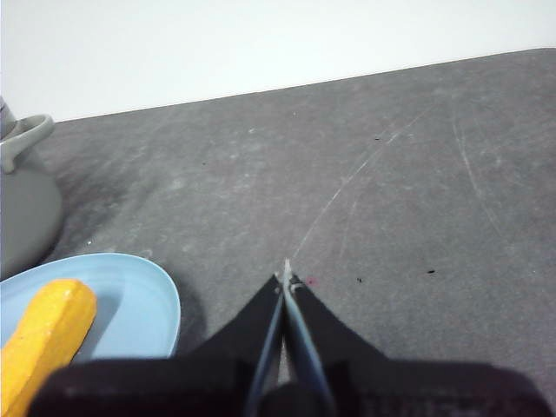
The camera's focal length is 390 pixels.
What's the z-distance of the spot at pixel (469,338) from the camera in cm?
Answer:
Looks like 24.1 cm.
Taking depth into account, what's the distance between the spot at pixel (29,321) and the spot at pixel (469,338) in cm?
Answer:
It's about 27.9 cm.
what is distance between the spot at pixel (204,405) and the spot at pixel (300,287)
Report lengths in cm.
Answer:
About 6.6 cm.
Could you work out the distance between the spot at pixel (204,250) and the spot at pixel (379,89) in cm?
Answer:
Somewhere around 43.9 cm.
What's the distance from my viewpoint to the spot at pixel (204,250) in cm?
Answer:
I'd say 35.7 cm.
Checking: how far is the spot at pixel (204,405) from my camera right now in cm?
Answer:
Close to 5.2 cm.
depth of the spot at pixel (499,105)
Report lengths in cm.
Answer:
The camera is 51.8 cm from the spot at pixel (499,105).
